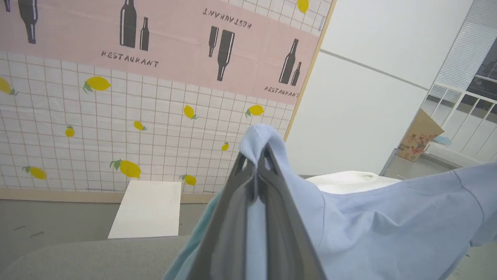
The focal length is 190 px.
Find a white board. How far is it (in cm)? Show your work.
Location: (148, 210)
Edge pixels: (118, 209), (179, 211)
Size in the image = sqrt((179 - 118)^2 + (211 - 209)^2) = 61 px
Physical size: about 21.0 cm
Distance from the camera = focal length * physical size / size in the image = 190 * 21.0 / 61 = 65.4 cm
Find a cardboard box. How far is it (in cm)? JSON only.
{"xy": [419, 136], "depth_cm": 204.6}
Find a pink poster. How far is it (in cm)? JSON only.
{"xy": [155, 51], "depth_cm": 61.3}
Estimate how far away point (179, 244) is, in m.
0.412
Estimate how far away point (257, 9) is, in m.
0.638
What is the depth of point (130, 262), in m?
0.350
